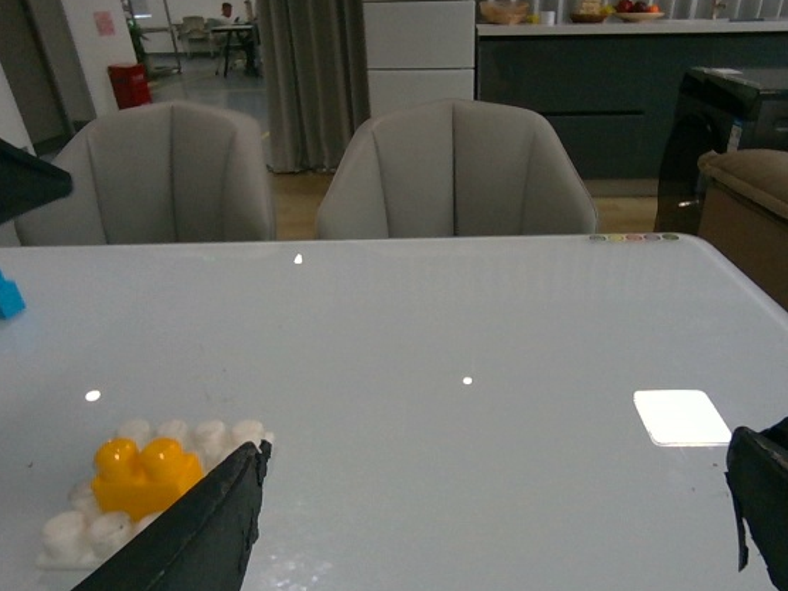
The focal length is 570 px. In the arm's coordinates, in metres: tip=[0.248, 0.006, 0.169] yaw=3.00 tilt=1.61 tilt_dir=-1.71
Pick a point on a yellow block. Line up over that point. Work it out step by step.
Yellow block: pixel (143, 472)
Spot straight below the gripper: below the picture
Offset right in the picture ≈ -0.204 m
Offset up in the picture ≈ 0.207 m
Picture right, in the arm's axes = (cos(yaw), sin(yaw)) = (cos(3.00), sin(3.00)) = (-0.990, 0.141)
Picture up, in the arm's axes = (-sin(yaw), cos(yaw)) = (-0.141, -0.990)
Move = offset right × picture right + offset up × picture up = -0.204 × (-0.990, 0.141) + 0.207 × (-0.141, -0.990) = (0.173, -0.234) m
New position = tip + move = (0.248, 0.006) + (0.173, -0.234) = (0.421, -0.228) m
Length of the move = √(0.173² + (-0.234)²) = 0.291 m
Lined up to begin with (within 0.02 m)? 0.291 ≥ 0.02, so no
